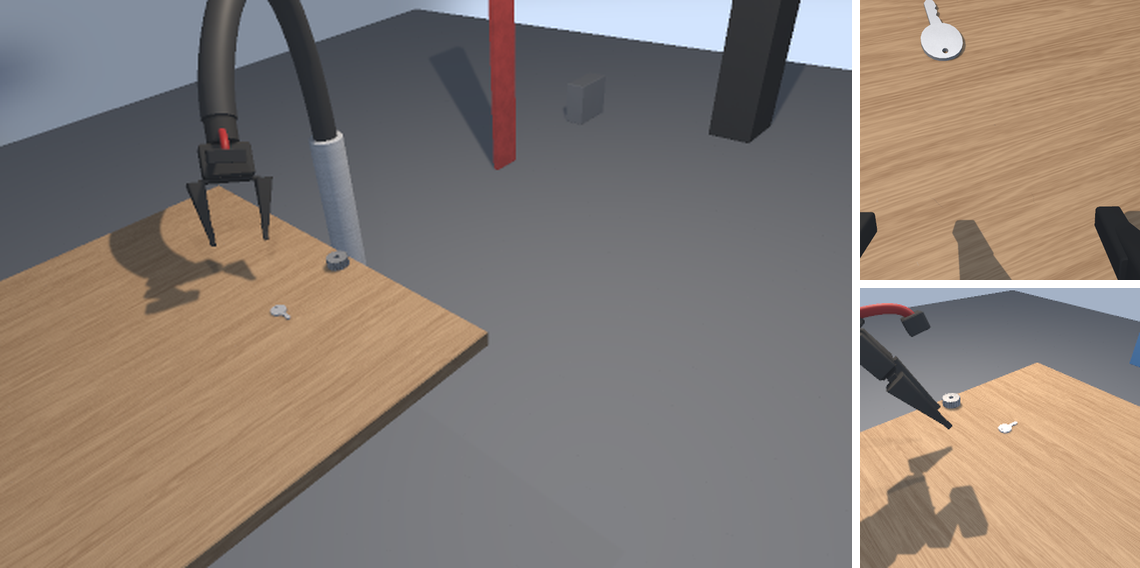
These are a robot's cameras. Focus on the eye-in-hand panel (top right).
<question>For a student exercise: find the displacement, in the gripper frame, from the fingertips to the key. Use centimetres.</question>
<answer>Left 3.7 cm, up 6.3 cm, forward 13.1 cm</answer>
